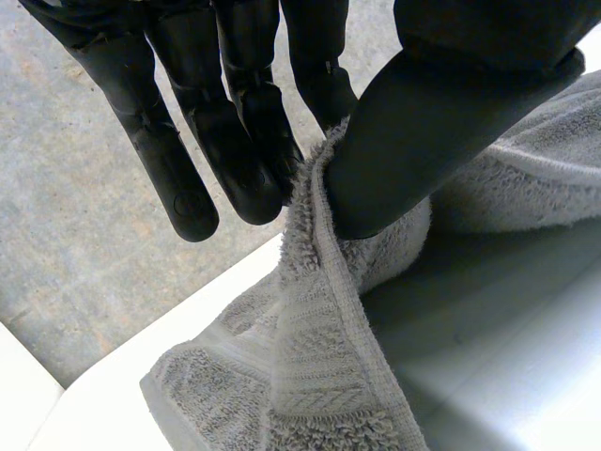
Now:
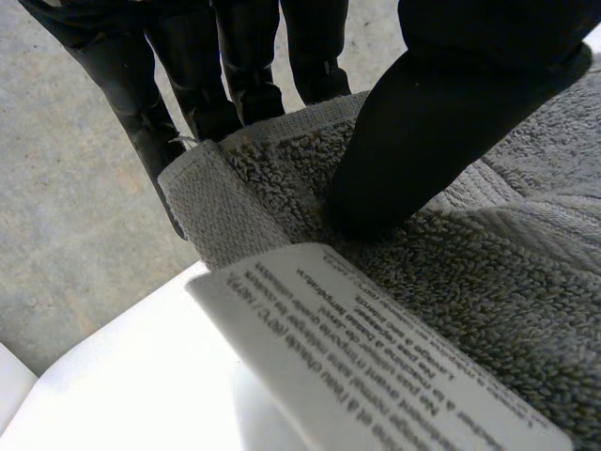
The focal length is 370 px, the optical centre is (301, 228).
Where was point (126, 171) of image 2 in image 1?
[139, 218]
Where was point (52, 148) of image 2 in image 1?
[80, 202]
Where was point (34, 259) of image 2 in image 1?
[64, 291]
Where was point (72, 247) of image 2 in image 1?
[95, 281]
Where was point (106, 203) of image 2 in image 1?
[123, 244]
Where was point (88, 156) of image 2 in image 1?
[109, 207]
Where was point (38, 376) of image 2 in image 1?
[65, 388]
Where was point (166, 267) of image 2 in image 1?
[171, 296]
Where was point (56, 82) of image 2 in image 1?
[85, 150]
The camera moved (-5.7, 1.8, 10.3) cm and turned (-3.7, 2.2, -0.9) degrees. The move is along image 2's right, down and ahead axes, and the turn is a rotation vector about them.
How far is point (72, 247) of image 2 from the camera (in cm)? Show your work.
Same point in image 1: (95, 281)
Lens distortion: small
Without the rotation = (95, 281) rotated by (3.7, -2.2, 0.9) degrees = (77, 254)
Parallax in y = 254 - 247 = 7 px, too small to triangulate
Estimated depth: about 50.6 cm
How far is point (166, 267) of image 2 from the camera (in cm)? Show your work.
Same point in image 1: (171, 296)
Lens distortion: small
Without the rotation = (171, 296) rotated by (3.7, -2.2, 0.9) degrees = (155, 270)
Parallax in x = 155 - 166 = -11 px
Pixels from centre = 155 - 301 = -146 px
Depth = (focal length * move right - pixels from centre * move ahead) / parallax = (370 * (-5.7) - (-146) * 10.3) / (-11) = (-2109 - (-1503.8)) / (-11) = -605.2 / (-11) = 55.0 cm
